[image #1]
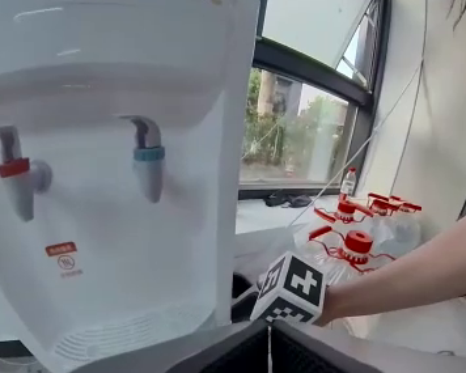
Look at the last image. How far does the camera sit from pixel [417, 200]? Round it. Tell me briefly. The z-distance from the camera to pixel [417, 200] is 0.84 metres.
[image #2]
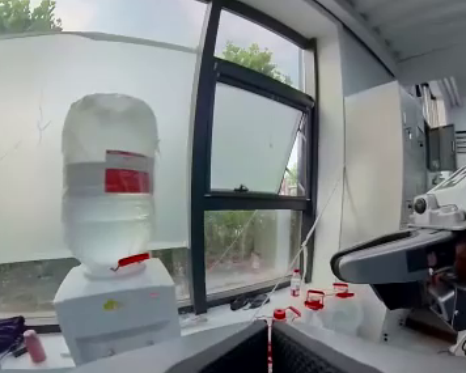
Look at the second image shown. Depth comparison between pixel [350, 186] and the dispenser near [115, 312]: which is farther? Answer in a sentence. In terms of distance to the camera, between pixel [350, 186] and the dispenser near [115, 312] the larger belongs to pixel [350, 186].
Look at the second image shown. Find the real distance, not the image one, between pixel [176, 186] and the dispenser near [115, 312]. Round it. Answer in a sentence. Pixel [176, 186] and the dispenser near [115, 312] sit about 0.80 metres from each other.
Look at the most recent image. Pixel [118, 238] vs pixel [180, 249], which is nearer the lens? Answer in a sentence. Comparing pixel [118, 238] with pixel [180, 249], the nearer to the camera is pixel [118, 238].
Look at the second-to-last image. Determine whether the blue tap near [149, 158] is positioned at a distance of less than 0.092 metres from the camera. no
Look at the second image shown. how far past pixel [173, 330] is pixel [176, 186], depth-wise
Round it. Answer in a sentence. The distance from the camera to pixel [176, 186] exceeds that to pixel [173, 330] by 0.68 metres.
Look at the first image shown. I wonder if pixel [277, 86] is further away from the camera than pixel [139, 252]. yes
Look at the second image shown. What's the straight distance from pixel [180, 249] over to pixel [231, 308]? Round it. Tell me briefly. Pixel [180, 249] and pixel [231, 308] are 0.50 metres apart.
